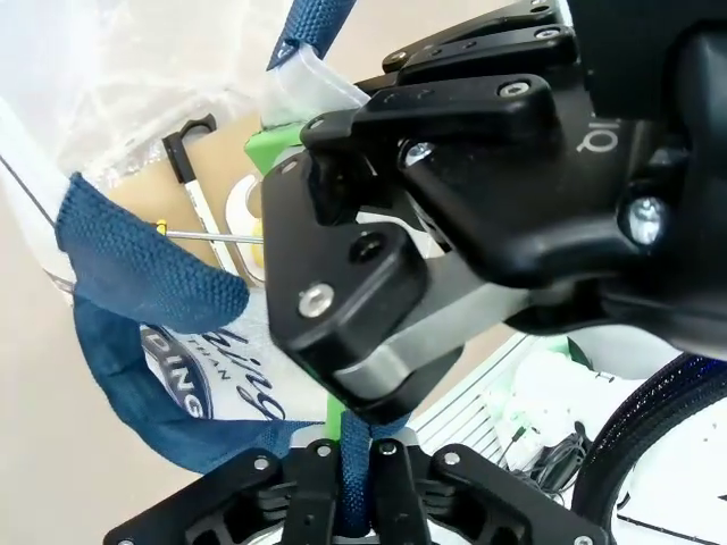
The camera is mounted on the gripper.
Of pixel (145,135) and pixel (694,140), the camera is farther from pixel (145,135).
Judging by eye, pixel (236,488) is 8.6 cm from the camera.
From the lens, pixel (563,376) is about 64.8 cm away.
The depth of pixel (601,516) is 11.5 cm.
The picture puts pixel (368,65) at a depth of 37.4 cm.
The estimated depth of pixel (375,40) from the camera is 37.3 cm.
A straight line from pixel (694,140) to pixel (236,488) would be 10.9 cm long.
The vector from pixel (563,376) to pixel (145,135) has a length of 70.1 cm.
